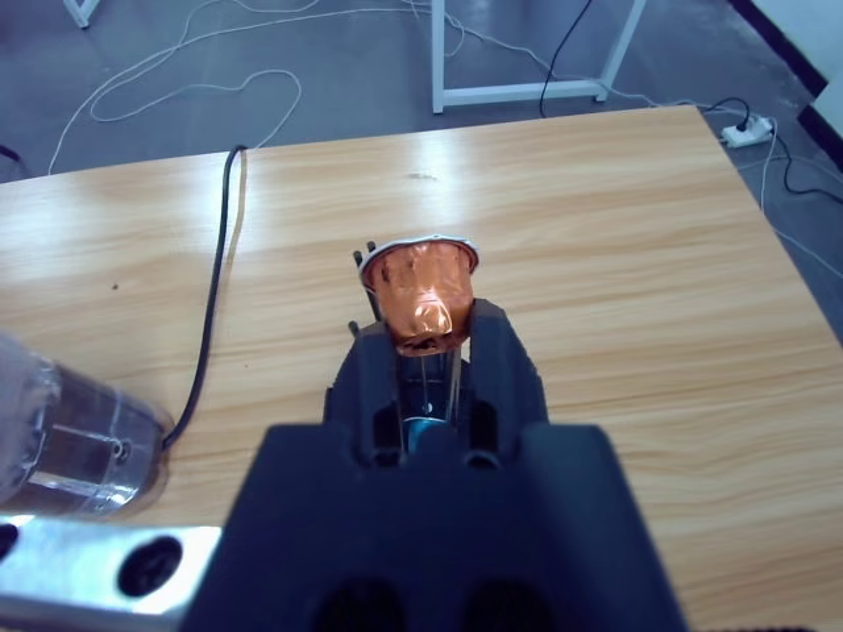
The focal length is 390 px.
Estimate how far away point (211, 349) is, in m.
0.37
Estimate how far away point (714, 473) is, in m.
0.32
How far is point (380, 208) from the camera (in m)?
0.44
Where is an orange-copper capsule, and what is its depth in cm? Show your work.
Position in the image: (416, 277)
Opposite edges: (415, 240), (432, 353)
Size in pixels = sqrt((432 - 415)^2 + (353 - 240)^2) = 114 px
Real size ≈ 3.3 cm
Distance = focal length * real size / size in pixels = 390 * 3.3 / 114 = 11.3 cm
